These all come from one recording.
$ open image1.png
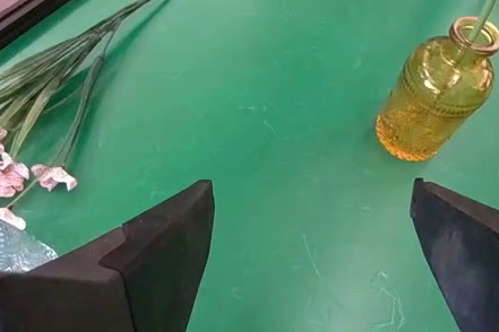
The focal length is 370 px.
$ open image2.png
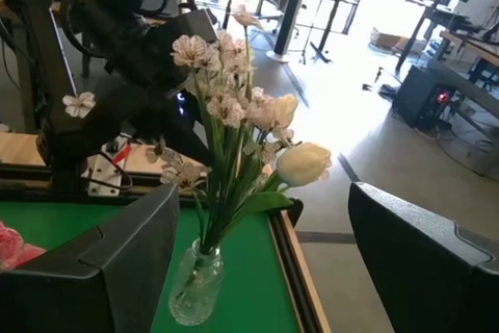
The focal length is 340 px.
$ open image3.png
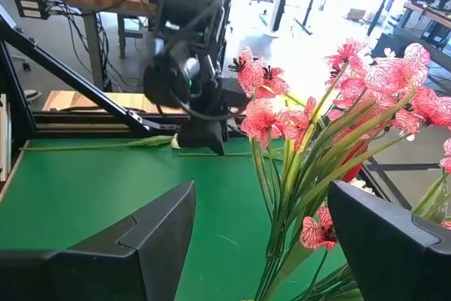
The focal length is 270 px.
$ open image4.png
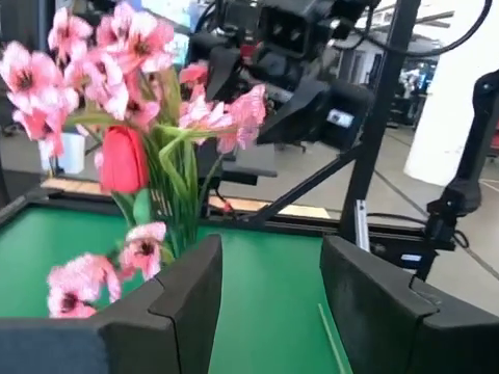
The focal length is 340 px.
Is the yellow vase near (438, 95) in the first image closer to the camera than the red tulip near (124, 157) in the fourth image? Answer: No.
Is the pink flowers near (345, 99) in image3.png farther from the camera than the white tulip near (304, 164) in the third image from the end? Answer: No.
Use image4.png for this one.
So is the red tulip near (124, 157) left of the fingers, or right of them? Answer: Left.
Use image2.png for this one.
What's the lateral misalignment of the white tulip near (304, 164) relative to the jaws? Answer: Right 4.1 centimetres.
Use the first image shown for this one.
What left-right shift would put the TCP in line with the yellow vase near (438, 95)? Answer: Right 10.0 centimetres.
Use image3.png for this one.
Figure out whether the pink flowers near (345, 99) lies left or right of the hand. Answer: Right.
